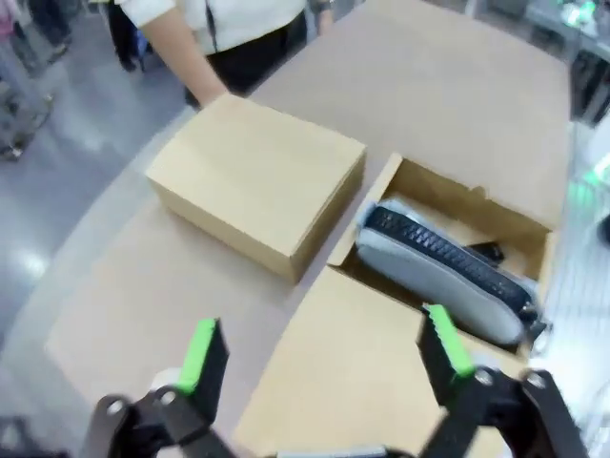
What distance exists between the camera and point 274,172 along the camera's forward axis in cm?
40.9

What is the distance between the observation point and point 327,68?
2.146ft

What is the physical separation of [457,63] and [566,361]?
25.89 inches

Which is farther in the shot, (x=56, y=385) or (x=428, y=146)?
(x=56, y=385)

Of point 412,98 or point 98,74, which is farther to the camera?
point 98,74

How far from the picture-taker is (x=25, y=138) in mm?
1759

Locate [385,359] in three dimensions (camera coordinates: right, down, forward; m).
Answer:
(0.078, 0.120, 0.312)

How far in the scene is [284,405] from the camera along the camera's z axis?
30.5 cm

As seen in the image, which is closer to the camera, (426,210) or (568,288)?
(426,210)

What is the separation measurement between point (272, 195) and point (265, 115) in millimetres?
135

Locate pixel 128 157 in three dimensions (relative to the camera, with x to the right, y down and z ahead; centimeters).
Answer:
(-92.0, -39.6, 161.1)

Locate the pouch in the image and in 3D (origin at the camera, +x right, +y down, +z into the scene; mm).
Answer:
(442, 277), at (130, 41, 308)

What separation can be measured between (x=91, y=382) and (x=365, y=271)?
0.41 metres

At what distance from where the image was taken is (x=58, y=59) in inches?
89.01

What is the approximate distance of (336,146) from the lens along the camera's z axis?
1.389 feet

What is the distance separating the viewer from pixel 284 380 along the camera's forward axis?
31.5 centimetres

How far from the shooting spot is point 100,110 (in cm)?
180.8

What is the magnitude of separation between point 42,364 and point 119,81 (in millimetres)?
1787
